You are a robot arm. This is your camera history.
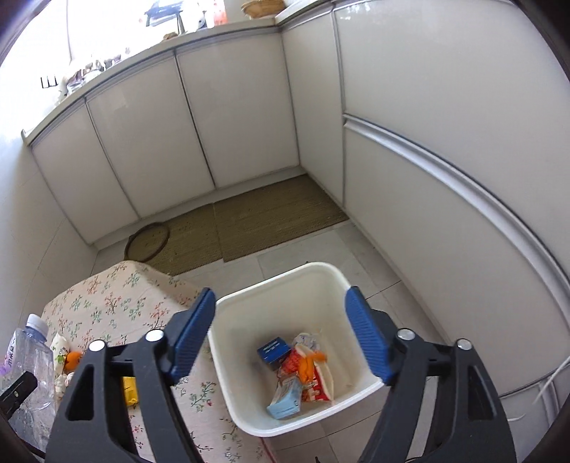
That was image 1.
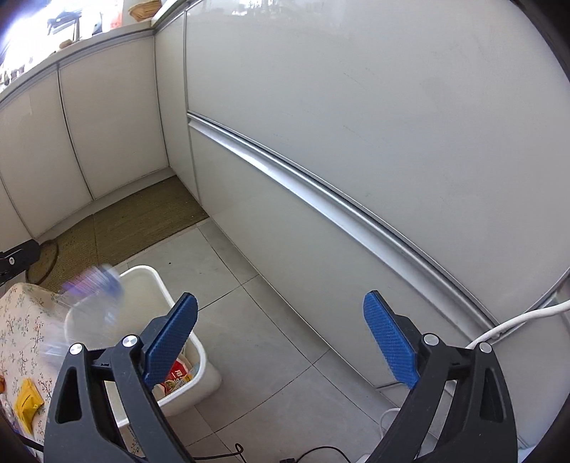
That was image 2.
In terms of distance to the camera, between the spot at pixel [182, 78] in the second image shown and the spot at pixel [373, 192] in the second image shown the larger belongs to the spot at pixel [182, 78] in the second image shown.
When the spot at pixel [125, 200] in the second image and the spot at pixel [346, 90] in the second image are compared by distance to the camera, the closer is the spot at pixel [346, 90] in the second image.
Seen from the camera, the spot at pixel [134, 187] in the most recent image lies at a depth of 0.846 meters.
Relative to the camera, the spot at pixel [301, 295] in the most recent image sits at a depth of 0.417 meters.
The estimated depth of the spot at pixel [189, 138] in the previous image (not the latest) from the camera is 0.756 meters.
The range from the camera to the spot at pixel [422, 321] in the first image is 0.474 meters.
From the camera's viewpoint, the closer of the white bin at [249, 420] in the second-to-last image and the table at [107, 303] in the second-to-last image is the white bin.
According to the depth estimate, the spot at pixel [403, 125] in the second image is 0.144 meters from the camera.
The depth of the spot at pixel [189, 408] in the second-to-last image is 0.205 meters.
